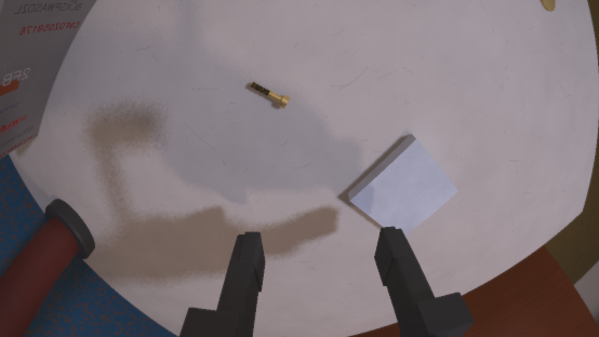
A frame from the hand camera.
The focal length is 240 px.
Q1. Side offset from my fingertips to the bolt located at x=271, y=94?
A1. It's 2.8 cm left.

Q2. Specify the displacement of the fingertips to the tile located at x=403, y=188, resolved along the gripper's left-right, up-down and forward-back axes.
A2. 5.9 cm right, 2.2 cm up and 3.0 cm forward to get there.

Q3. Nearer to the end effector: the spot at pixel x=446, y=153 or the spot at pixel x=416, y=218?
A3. Should be the spot at pixel x=416, y=218.

